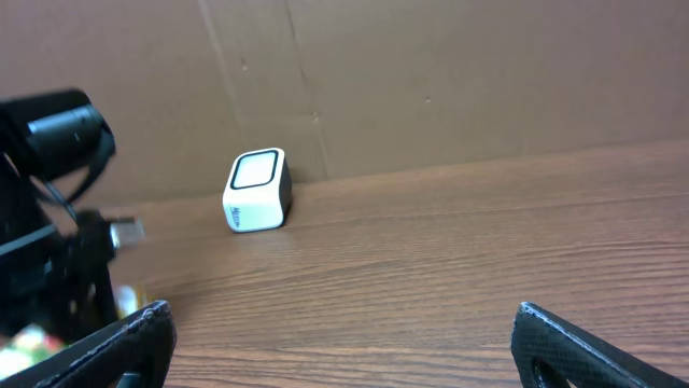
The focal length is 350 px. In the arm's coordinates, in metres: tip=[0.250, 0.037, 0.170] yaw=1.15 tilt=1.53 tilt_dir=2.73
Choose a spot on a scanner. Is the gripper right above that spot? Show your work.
Scanner: at (256, 191)
Where the gripper would land: below the picture
Gap right in the picture: about -0.158 m
Gap up in the picture: about 0.394 m
Picture right, in the arm's axes = (cos(yaw), sin(yaw)) = (cos(1.15), sin(1.15)) = (0.408, 0.913)
Picture up, in the arm's axes = (-sin(yaw), cos(yaw)) = (-0.913, 0.408)
Move = gap right * picture right + gap up * picture up = -0.158 * (0.408, 0.913) + 0.394 * (-0.913, 0.408) = (-0.424, 0.016) m
Target = tip + move = (0.250, 0.037) + (-0.424, 0.016) = (-0.174, 0.053) m
Distance to move = sqrt((-0.424)^2 + 0.016^2) = 0.424 m
Lined up (within 0.02 m)? 0.424 >= 0.02, so no
